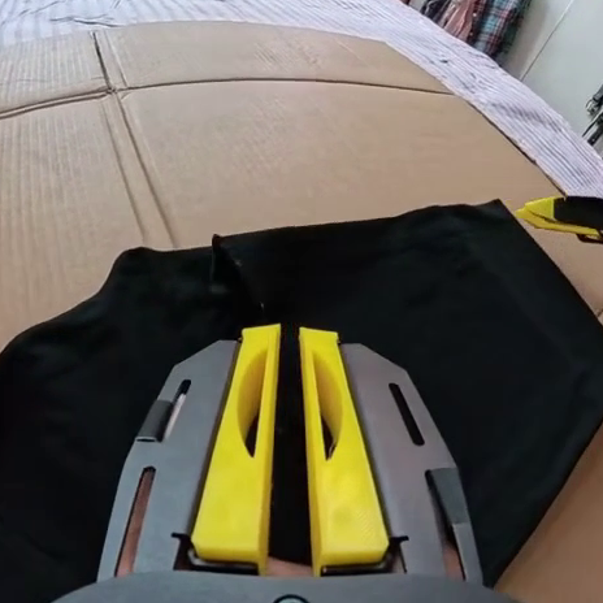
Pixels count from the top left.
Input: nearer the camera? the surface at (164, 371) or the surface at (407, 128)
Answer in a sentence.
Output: I'd say the surface at (164, 371).
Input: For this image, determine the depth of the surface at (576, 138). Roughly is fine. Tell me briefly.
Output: Close to 1136 mm.
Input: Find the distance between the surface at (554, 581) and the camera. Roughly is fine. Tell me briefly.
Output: About 245 mm.
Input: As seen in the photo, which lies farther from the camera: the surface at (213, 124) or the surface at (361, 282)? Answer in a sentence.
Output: My answer is the surface at (213, 124).
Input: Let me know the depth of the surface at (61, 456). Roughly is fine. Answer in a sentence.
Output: It's roughly 191 mm from the lens.
